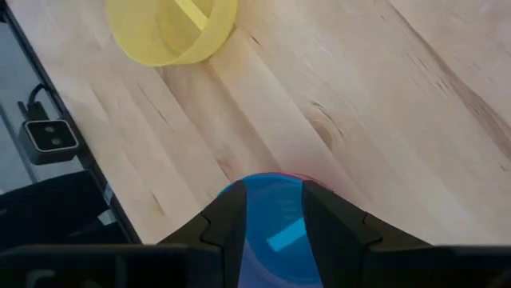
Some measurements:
Where does the yellow bowl at <169, 32> sit, left or right, with respect to the gripper? Tell me briefly.

I'd say left.

how far do I still have to push forward to be even with the yellow bowl at <169, 32>
Roughly is fine. Tell me briefly.

The yellow bowl at <169, 32> is 178 mm ahead.

Compute the up-down displacement of the yellow bowl at <169, 32> from the gripper's pointing axis in the gripper's frame. Roughly is fine. Tell me briefly.

You need 71 mm up.

